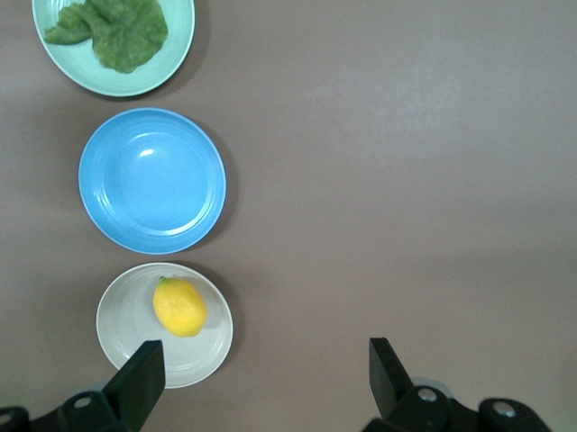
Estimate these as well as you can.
> Find the true width of the lemon at (x=180, y=307). Answer in millimetres.
69 millimeters
> which one is more distant the lettuce at (x=113, y=27) or the beige plate at (x=126, y=328)
the beige plate
